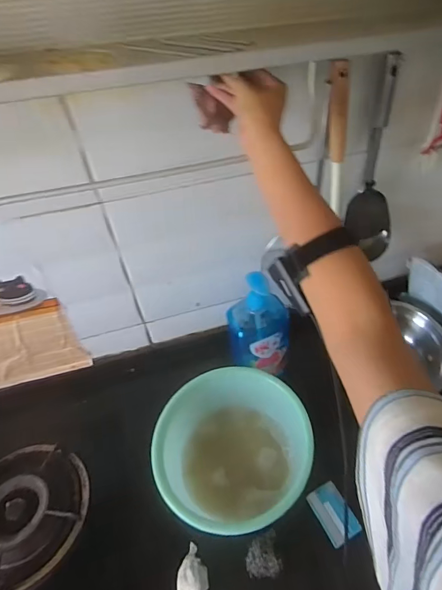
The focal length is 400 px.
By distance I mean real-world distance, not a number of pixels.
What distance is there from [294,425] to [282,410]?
0.03 metres

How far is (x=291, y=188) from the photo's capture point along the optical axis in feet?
1.31

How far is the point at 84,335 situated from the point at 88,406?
7.73 inches

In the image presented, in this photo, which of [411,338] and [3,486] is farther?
[411,338]

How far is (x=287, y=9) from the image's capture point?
43.8 centimetres

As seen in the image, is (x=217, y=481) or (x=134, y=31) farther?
(x=217, y=481)

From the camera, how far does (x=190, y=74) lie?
16.11 inches

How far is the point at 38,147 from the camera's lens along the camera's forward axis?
1.742 feet

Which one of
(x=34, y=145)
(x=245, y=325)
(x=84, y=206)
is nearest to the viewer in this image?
(x=34, y=145)

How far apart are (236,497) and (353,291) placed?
0.54 meters

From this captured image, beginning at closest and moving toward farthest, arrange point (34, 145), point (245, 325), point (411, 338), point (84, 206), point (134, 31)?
point (134, 31) < point (34, 145) < point (84, 206) < point (245, 325) < point (411, 338)

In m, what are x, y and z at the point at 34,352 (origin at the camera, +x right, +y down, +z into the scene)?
(-0.359, 0.105, 0.841)

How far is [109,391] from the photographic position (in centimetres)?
94.4

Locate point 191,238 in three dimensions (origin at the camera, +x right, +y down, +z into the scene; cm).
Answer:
(-5.7, -11.6, 80.7)

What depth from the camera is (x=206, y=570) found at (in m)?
0.68

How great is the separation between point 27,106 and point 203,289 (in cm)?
45.9

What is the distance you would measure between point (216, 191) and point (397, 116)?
0.36m

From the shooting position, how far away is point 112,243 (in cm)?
69.8

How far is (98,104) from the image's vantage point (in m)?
0.60

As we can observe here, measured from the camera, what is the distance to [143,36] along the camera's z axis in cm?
44.6

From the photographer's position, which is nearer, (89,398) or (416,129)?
(416,129)

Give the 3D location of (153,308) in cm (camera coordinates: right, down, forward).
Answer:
(-13.3, 2.3, 83.8)

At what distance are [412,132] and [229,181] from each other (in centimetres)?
35.1
